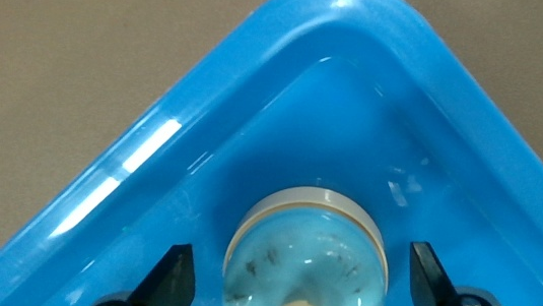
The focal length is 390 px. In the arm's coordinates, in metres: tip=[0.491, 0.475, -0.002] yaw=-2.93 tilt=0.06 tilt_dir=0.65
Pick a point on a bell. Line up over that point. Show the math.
Bell: pixel (304, 265)
Spot straight below the gripper: (301, 252)
Error right in the image ≈ 0.006 m
Error up in the image ≈ 0.013 m, after correcting for the viewing angle (in raw pixels, the point is below the landing spot)
Image right, in the arm's axes = (cos(yaw), sin(yaw)) = (cos(-2.93), sin(-2.93)) = (-0.978, -0.210)
Image up, in the arm's axes = (-sin(yaw), cos(yaw)) = (0.210, -0.978)
Move = error right · image right + error up · image up = 0.006 · (-0.978, -0.210) + 0.013 · (0.210, -0.978) = (-0.003, -0.014) m
Target = tip + move = (0.491, 0.475) + (-0.003, -0.014) = (0.488, 0.461) m
Length of the move = √((-0.003)² + (-0.014)²) = 0.014 m
Lined up before moving (within 0.02 m)? 0.014 < 0.02, so yes
